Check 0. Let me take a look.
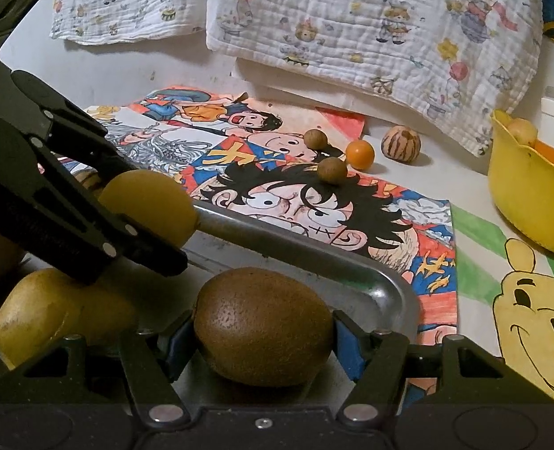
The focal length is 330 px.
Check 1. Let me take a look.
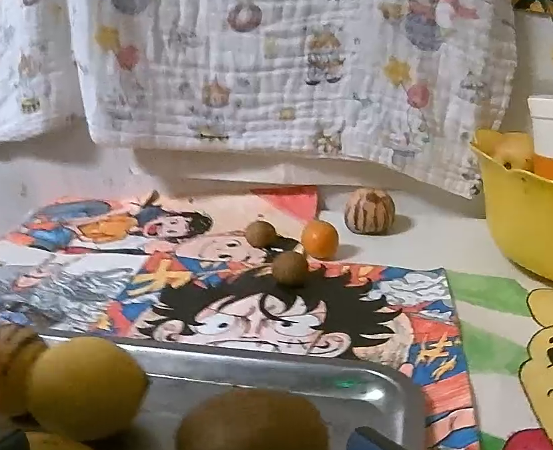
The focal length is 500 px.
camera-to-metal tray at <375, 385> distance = 26 centimeters.
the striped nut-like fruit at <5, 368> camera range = 23 centimeters.
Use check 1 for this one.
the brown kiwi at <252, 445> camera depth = 18 centimeters.
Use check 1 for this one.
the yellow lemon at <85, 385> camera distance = 22 centimeters.
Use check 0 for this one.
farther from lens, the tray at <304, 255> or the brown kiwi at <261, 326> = The tray.
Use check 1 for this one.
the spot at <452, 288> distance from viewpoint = 38 centimeters.
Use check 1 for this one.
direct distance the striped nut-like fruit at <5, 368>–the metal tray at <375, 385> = 20 centimeters.
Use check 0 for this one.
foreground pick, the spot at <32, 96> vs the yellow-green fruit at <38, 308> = The yellow-green fruit at <38, 308>.
